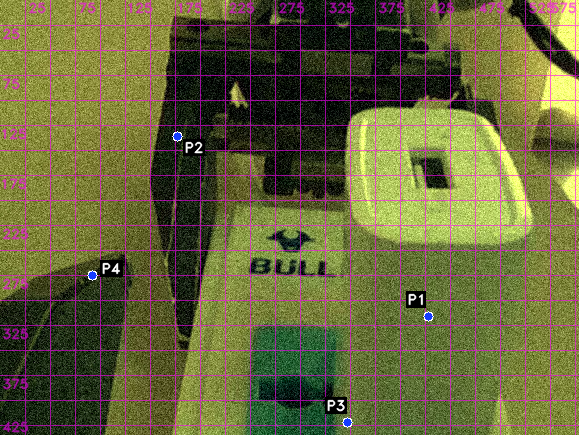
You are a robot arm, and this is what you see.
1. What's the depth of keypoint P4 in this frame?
Approx. 9.2 cm.
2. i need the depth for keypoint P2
Approx. 17.6 cm.
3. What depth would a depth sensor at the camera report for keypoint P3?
Approx. 10.5 cm.
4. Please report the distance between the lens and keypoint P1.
Approx. 9.3 cm.
